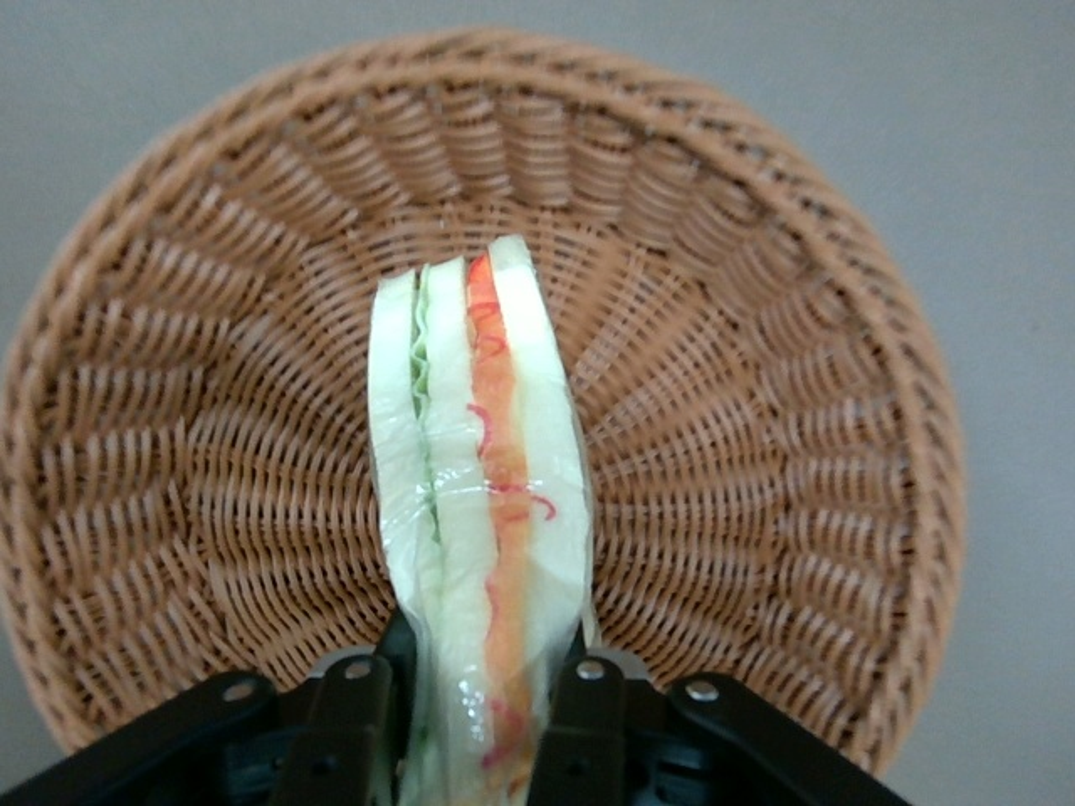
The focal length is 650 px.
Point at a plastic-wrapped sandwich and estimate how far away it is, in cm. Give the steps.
Position in the image: (482, 491)
Opposite edges: (382, 530), (590, 513)
Size in the image = √((590 - 382)² + (530 - 513)²) = 209 px
True size ≈ 4.6 cm
Distance = focal length × true size / size in the image = 650 × 4.6 / 209 = 14.3 cm
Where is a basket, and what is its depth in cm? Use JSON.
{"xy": [188, 504], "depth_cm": 23.9}
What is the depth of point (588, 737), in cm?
9.2
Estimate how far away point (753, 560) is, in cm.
23.8
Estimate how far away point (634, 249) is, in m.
0.22
